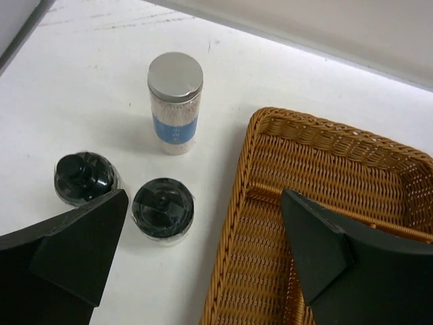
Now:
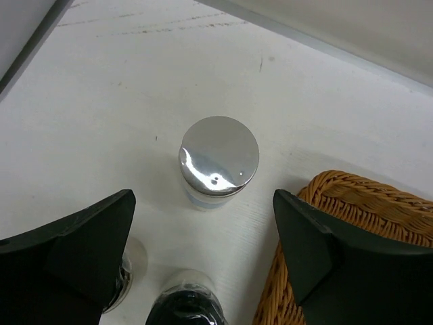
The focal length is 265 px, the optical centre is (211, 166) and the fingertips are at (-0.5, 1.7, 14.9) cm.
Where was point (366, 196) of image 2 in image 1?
[297, 126]
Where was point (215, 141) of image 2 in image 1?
[170, 69]
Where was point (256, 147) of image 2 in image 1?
[200, 71]
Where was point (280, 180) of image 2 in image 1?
[232, 127]
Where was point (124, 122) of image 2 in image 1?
[101, 94]
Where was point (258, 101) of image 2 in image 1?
[209, 73]
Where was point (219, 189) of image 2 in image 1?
[175, 96]
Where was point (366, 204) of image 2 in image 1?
[300, 137]
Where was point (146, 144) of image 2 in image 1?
[122, 109]
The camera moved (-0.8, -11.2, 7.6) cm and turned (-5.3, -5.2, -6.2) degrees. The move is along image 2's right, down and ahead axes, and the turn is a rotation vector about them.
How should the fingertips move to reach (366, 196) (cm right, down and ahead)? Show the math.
Same point in image 1: (297, 126)
Lens distortion: small
With the camera's turn undone = (297, 126) rotated by (5.3, 5.2, 6.2) degrees = (332, 110)
Shift in y = 110 - 196 = -86 px
Pixels from centre = 110 - 166 = -56 px
Depth = (focal length * move down - pixels from centre * move ahead) / shift = (265 * (-11.2) - (-56) * 7.6) / (-86) = (-2968 - (-425.6)) / (-86) = -2542.4 / (-86) = 29.6 cm
Right of the camera ~ 17.6 cm
Down from the camera ~ 3.4 cm
Offset = (right, down, depth) - fingertips = (17.6, 3.4, 29.6) - (-0.5, 1.7, 14.9) = (18.1, 1.7, 14.7) cm
Between the fingers? no
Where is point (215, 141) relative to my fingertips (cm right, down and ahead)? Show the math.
Same point in image 1: (170, 69)
Lens distortion: small
With the camera's turn undone = (170, 69) rotated by (5.3, 5.2, 6.2) degrees = (206, 38)
Shift in y = 38 - 141 = -103 px
Pixels from centre = 38 - 166 = -128 px
Depth = (focal length * move down - pixels from centre * move ahead) / shift = (265 * (-11.2) - (-128) * 7.6) / (-103) = (-2968 - (-972.8)) / (-103) = -1995.2 / (-103) = 19.4 cm
Right of the camera = (x - centre x) * depth / focal length = (215 - 211) * 19.4 / 265 = 0.3 cm
Down from the camera = (y - centre y) * depth / focal length = (141 - 166) * 19.4 / 265 = -1.8 cm
Offset = (right, down, depth) - fingertips = (0.3, -1.8, 19.4) - (-0.5, 1.7, 14.9) = (0.8, -3.5, 4.5) cm
Between the fingers? no
